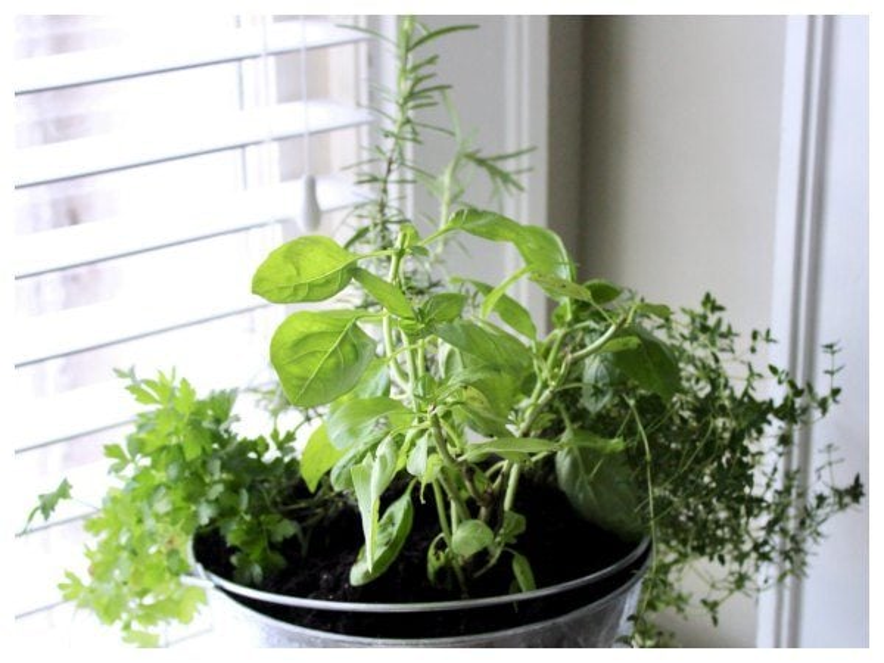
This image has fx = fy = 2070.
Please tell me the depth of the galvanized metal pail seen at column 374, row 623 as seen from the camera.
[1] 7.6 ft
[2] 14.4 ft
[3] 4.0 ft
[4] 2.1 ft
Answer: 3
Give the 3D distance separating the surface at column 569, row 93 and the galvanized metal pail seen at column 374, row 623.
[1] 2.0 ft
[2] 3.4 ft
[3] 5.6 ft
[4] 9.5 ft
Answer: 1
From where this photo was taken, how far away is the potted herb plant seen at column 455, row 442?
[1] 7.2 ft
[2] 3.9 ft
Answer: 2
